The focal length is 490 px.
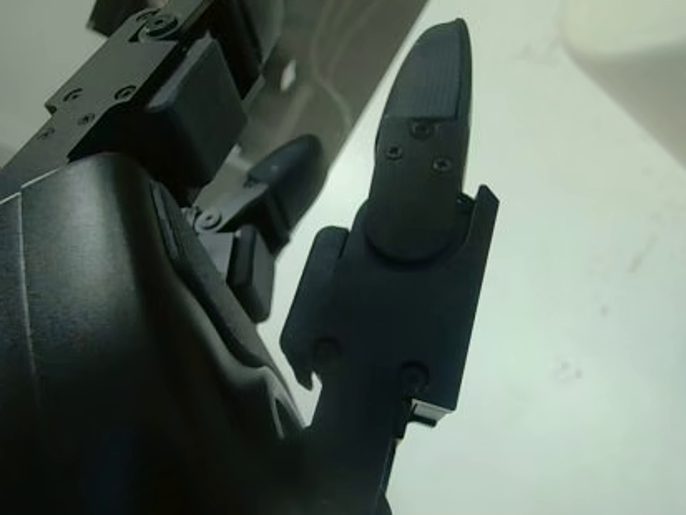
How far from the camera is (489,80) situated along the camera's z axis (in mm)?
416

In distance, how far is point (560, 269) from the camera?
304mm

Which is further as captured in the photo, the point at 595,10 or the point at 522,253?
the point at 522,253

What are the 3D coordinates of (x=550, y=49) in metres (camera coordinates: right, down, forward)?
(0.148, -0.149, 0.374)

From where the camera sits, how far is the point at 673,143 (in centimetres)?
17.9

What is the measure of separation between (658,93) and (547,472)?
0.20 meters

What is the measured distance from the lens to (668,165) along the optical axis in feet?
0.91

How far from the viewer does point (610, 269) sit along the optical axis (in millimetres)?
281

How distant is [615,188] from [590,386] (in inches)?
4.50

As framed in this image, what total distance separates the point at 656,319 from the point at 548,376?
0.203 feet

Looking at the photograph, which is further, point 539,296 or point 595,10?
point 539,296

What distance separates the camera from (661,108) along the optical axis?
16.0 centimetres

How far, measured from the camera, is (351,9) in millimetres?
2491

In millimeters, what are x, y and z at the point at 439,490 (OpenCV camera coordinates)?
(62, 151, 315)

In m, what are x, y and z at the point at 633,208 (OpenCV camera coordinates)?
(0.159, -0.026, 0.284)

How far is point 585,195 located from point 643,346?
3.90 inches

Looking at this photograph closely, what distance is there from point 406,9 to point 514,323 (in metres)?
2.04

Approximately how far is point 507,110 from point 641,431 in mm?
244

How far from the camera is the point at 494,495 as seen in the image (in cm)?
28.5

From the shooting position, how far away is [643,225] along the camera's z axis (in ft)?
0.91
